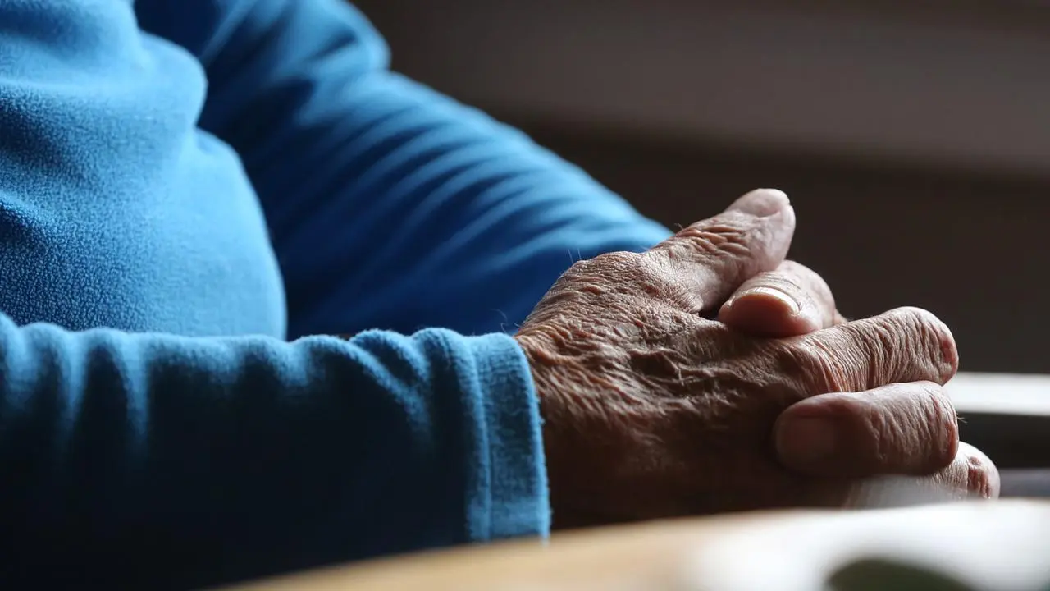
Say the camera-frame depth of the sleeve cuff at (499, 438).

0.478 m.

